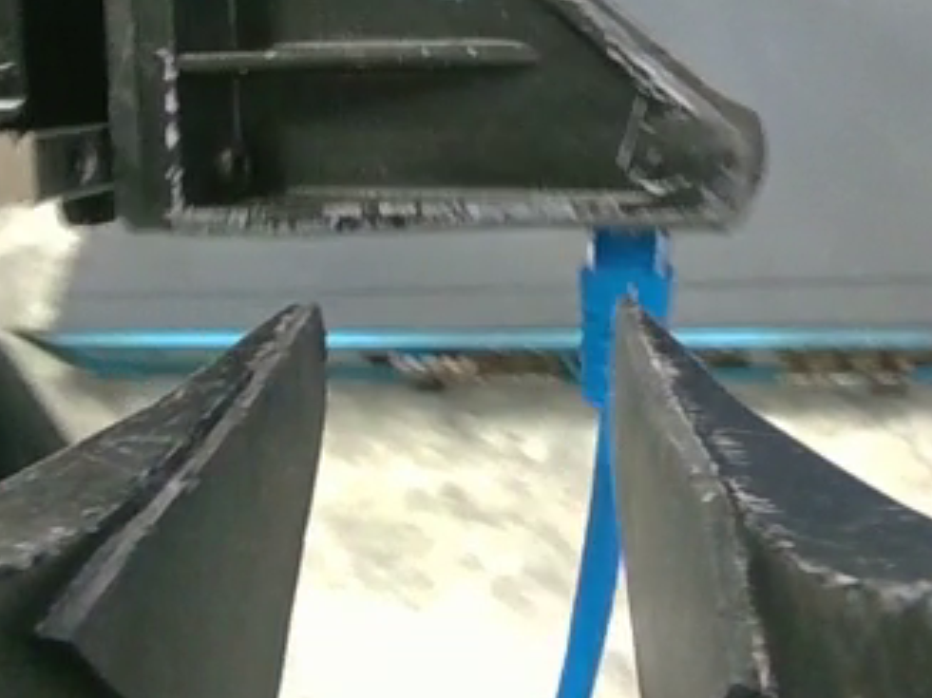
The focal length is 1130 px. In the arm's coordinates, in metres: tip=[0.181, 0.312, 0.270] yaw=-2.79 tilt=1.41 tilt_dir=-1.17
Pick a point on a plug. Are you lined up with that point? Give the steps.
Plug: at (628, 269)
Where the gripper would land, going straight down: (703, 613)
Offset right in the image ≈ 0.020 m, ignoring height (the point only appears left of the landing spot because of the viewpoint)
Offset up in the image ≈ 0.016 m
Image right, in the arm's axes = (cos(yaw), sin(yaw)) = (cos(-2.79), sin(-2.79)) = (-0.939, -0.344)
Image up, in the arm's axes = (-sin(yaw), cos(yaw)) = (0.344, -0.939)
Move = offset right × image right + offset up × image up = 0.020 × (-0.939, -0.344) + 0.016 × (0.344, -0.939) = (-0.013, -0.022) m
Target = tip + move = (0.181, 0.312) + (-0.013, -0.022) = (0.168, 0.290) m
Distance to move = √((-0.013)² + (-0.022)²) = 0.026 m
Lined up (within 0.02 m)? 0.026 ≥ 0.02, so no
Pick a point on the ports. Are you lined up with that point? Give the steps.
Ports: at (765, 360)
Where the gripper would land, going straight down: (703, 613)
Offset right in the image ≈ 0.026 m
Offset up in the image ≈ 0.083 m
Image right, in the arm's axes = (cos(yaw), sin(yaw)) = (cos(-2.79), sin(-2.79)) = (-0.939, -0.344)
Image up, in the arm's axes = (-sin(yaw), cos(yaw)) = (0.344, -0.939)
Move = offset right × image right + offset up × image up = 0.026 × (-0.939, -0.344) + 0.083 × (0.344, -0.939) = (0.004, -0.087) m
Target = tip + move = (0.181, 0.312) + (0.004, -0.087) = (0.185, 0.225) m
Distance to move = √(0.004² + (-0.087)²) = 0.087 m
Lined up (within 0.02 m)? 0.087 ≥ 0.02, so no
